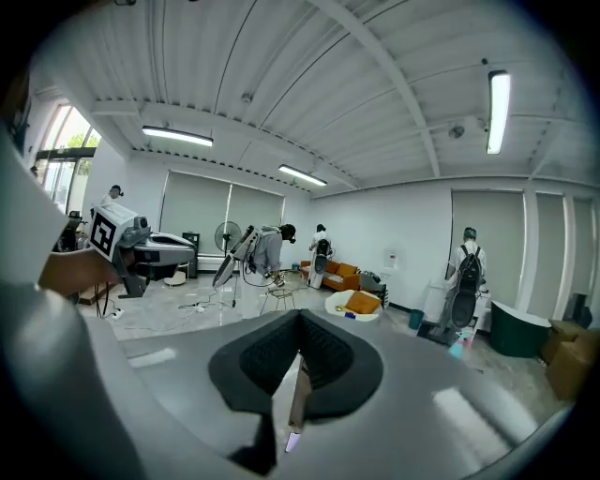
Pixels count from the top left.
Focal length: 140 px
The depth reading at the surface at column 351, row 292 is 8.2 ft.
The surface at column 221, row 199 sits 12.1 ft from the camera.
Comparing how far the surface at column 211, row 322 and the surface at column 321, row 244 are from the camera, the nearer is the surface at column 211, row 322.
